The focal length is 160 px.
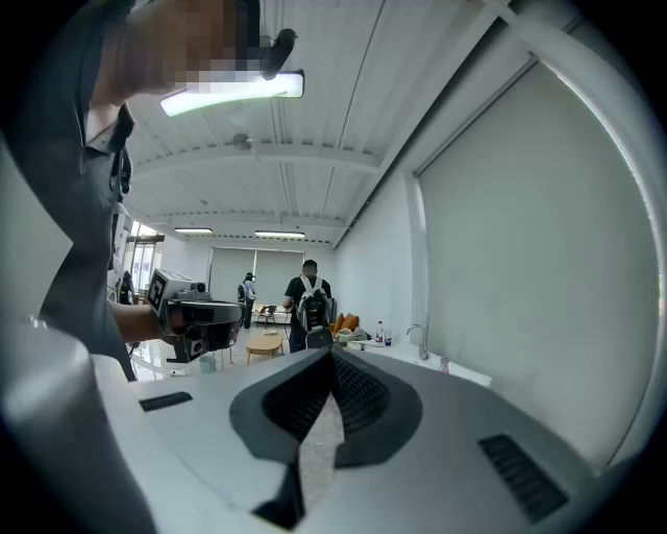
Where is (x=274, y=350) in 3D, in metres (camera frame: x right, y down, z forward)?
(-0.785, 1.104, 1.895)

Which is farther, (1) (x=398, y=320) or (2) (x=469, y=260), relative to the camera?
(1) (x=398, y=320)

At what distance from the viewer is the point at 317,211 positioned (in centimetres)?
311.7

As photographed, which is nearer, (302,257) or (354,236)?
(354,236)

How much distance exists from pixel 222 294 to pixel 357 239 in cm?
427.1

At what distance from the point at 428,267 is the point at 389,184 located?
45.68 inches

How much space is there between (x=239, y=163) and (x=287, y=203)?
47.05 inches

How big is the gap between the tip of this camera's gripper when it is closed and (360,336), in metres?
2.051

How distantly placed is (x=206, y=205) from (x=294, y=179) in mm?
2133

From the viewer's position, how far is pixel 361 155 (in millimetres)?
1619

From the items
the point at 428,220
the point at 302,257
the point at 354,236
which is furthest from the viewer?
the point at 302,257

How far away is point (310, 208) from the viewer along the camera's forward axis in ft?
9.867

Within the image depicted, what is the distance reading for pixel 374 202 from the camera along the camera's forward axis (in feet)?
7.369

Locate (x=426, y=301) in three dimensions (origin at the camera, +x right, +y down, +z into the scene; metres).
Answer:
(0.849, 0.307, 1.299)

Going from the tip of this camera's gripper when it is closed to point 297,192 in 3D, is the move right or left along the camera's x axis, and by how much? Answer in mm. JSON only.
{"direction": "left", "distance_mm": 602}

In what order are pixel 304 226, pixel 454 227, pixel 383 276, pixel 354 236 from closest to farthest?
pixel 454 227, pixel 383 276, pixel 354 236, pixel 304 226

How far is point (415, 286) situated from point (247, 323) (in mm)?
4071

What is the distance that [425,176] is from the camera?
1.360 m

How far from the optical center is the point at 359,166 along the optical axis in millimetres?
1632

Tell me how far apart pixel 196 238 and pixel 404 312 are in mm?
6007

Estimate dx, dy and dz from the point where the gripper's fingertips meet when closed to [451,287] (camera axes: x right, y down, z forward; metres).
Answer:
(0.932, 0.096, 0.954)

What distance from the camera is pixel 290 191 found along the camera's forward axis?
2448mm

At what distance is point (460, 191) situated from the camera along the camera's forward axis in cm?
96.9

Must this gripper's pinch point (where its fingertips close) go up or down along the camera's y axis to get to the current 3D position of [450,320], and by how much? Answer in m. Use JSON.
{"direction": "down", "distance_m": 0.354}

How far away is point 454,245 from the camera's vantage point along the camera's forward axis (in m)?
1.049

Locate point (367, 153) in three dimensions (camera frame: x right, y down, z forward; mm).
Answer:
(409, -1384, 1641)

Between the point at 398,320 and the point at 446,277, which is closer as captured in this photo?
the point at 446,277
